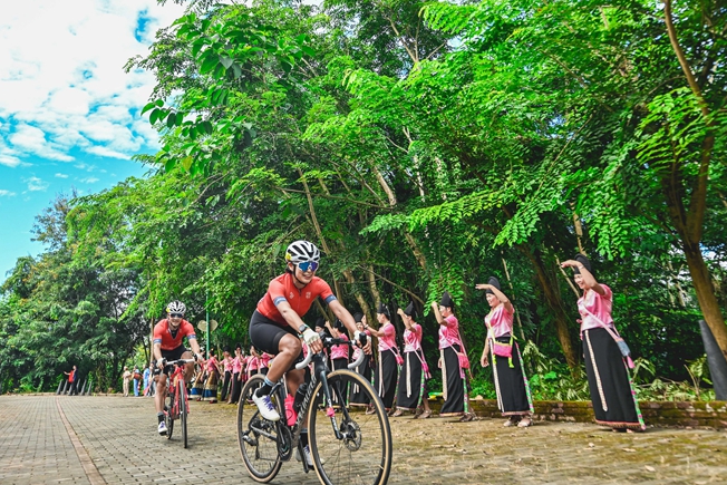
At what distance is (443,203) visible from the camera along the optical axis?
35.7 ft

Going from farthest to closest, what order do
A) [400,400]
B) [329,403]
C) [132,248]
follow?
[132,248] > [400,400] > [329,403]

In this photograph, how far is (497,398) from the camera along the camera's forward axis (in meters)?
9.82

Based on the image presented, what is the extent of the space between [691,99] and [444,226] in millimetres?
5973

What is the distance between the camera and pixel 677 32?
755 centimetres

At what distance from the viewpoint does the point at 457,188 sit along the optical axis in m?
10.8

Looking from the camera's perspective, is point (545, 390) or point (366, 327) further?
point (366, 327)

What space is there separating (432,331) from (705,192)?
9.35 metres

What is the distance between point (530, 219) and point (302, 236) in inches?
267

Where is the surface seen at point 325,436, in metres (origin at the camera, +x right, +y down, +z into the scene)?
(-0.35, 1.55, 4.87)

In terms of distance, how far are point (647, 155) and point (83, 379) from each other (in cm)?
4307

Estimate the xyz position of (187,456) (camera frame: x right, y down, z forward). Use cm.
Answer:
(-236, 279, 767)

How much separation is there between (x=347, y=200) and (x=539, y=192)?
227 inches

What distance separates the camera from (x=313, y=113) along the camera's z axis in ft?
39.9

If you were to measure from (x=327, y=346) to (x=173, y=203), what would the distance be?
11.6 meters

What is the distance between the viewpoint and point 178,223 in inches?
594

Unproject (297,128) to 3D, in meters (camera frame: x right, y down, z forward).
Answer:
(-1.65, -2.77, 13.54)

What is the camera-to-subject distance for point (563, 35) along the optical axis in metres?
8.18

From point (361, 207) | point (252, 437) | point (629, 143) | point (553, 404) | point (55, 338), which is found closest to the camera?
point (252, 437)

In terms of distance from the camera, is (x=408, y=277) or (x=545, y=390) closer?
(x=545, y=390)

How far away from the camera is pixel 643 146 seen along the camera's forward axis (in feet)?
25.0

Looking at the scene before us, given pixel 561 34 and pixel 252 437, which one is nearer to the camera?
pixel 252 437

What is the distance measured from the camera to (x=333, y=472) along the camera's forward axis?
4.94 metres
